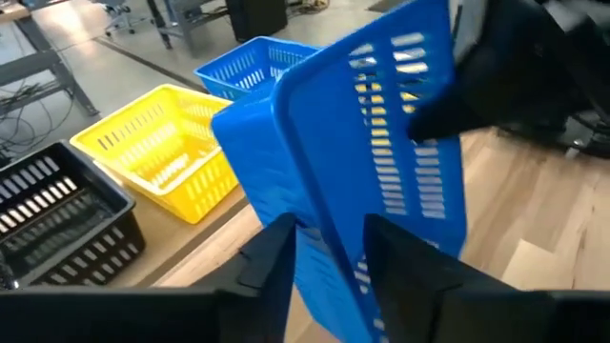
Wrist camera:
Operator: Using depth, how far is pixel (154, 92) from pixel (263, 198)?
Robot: Approx. 28.6 cm
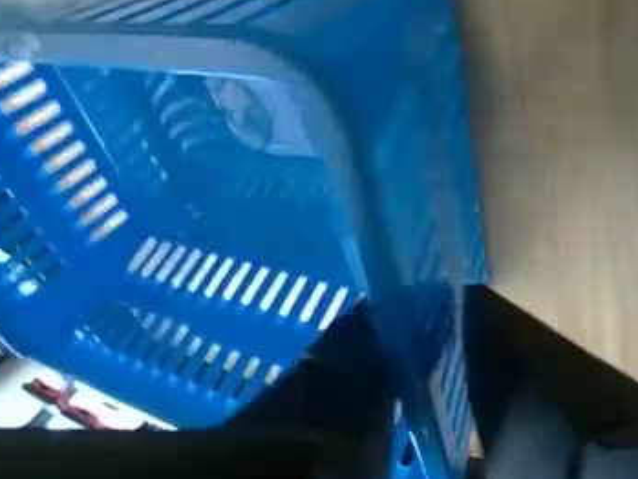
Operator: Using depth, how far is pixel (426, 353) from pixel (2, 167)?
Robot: Approx. 15.2 cm
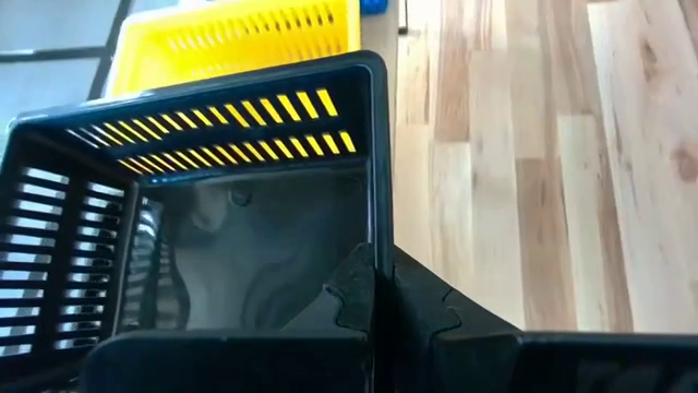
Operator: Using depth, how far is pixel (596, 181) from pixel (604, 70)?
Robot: Approx. 13.3 cm
